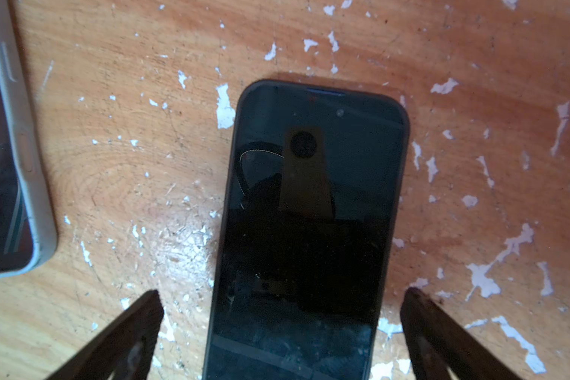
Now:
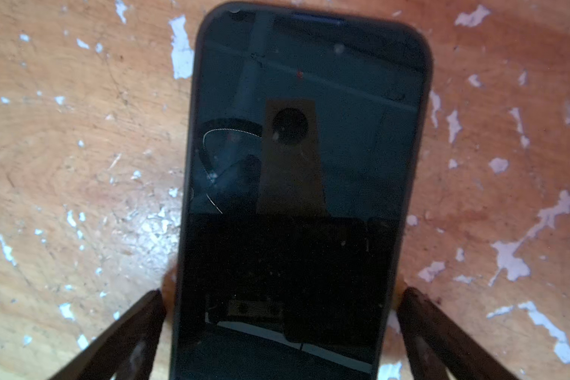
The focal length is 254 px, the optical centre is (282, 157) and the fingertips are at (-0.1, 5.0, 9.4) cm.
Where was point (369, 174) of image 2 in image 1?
[366, 194]
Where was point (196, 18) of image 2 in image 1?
[235, 85]
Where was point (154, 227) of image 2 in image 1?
[197, 240]
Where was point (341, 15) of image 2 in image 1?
[342, 89]
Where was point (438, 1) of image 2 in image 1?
[417, 75]
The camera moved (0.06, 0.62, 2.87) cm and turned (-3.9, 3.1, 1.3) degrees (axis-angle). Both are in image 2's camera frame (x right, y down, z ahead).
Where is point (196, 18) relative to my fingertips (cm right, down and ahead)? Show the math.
Same point in image 1: (235, 85)
Lens distortion: small
Corrected for the turn = (235, 85) rotated by (3.9, -3.1, -1.3) degrees = (218, 66)
Shift in y = 66 - 18 = 48 px
Pixels from centre = 66 - 157 = -91 px
Depth = (focal length * move down - pixels from centre * move ahead) / shift = (254 * 0.62 - (-91) * 2.87) / 48 = (157.48 - (-261.17)) / 48 = 418.65 / 48 = 8.7 cm
Right of the camera ≈ -3.0 cm
Down from the camera ≈ -4.5 cm
From the fingertips = (right, down, depth) - fingertips = (-3.0, -4.5, 8.7) - (-0.1, 5.0, 9.4) = (-2.9, -9.5, -0.7) cm
Between the fingers? no
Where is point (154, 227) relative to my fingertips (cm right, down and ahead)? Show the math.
Same point in image 1: (197, 240)
Lens distortion: small
Corrected for the turn = (197, 240) rotated by (3.9, -3.1, -1.3) degrees = (185, 225)
Shift in x = 185 - 154 = 31 px
Pixels from centre = 185 - 282 = -97 px
Depth = (focal length * move right - pixels from centre * move ahead) / shift = (254 * 0.06 - (-97) * 2.87) / 31 = (15.24 - (-278.39)) / 31 = 293.63 / 31 = 9.5 cm
Right of the camera ≈ -4.8 cm
Down from the camera ≈ 2.4 cm
From the fingertips = (right, down, depth) - fingertips = (-4.8, 2.4, 9.5) - (-0.1, 5.0, 9.4) = (-4.7, -2.6, 0.1) cm
Between the fingers? no
